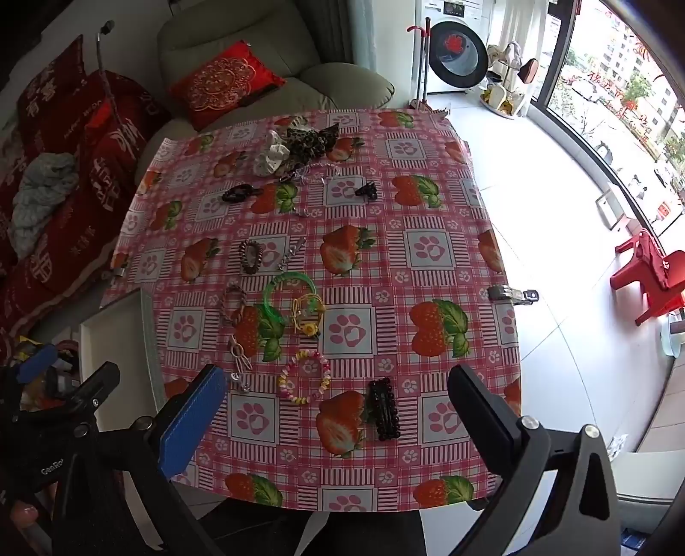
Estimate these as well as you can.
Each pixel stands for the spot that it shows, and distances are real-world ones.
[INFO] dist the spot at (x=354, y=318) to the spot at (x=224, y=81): 109.8cm
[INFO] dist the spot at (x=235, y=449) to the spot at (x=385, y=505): 21.6cm
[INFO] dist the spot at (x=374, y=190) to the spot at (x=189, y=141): 56.5cm
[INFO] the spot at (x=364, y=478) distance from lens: 27.1cm
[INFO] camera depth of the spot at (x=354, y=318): 35.1cm
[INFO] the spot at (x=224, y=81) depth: 74.8cm
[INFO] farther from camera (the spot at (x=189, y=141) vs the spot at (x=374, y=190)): the spot at (x=189, y=141)
